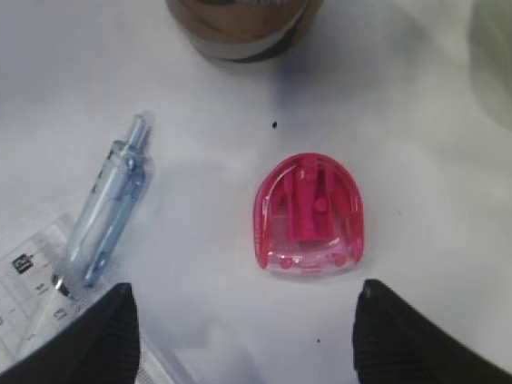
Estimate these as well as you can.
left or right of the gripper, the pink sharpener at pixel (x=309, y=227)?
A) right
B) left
A)
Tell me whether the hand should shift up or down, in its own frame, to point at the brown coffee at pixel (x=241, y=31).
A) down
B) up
B)
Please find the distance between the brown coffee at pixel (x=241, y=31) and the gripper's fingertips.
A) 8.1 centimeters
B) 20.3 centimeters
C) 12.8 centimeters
A)
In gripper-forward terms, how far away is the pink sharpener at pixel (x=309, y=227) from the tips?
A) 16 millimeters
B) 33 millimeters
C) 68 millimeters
B)
